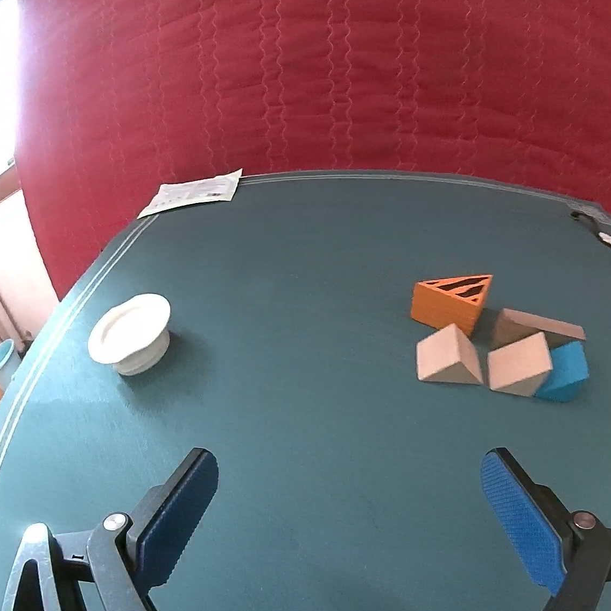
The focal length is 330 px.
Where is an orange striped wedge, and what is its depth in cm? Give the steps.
Position in the image: (453, 300)
Edges: (413, 288), (484, 307)
Size in pixels = √((484 − 413)² + (307 − 288)²) = 73 px
Physical size ≈ 4.5 cm
Distance = focal length × physical size ÷ size in pixels = 330 × 4.5 ÷ 73 = 20.3 cm
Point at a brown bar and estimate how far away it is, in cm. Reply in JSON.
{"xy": [538, 324], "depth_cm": 18.0}
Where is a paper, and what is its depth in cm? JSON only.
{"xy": [190, 192], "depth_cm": 39.4}
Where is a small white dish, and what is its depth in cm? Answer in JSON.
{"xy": [132, 335], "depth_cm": 18.2}
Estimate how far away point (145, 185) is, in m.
0.448
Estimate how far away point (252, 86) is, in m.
0.360
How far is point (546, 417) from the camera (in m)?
0.168
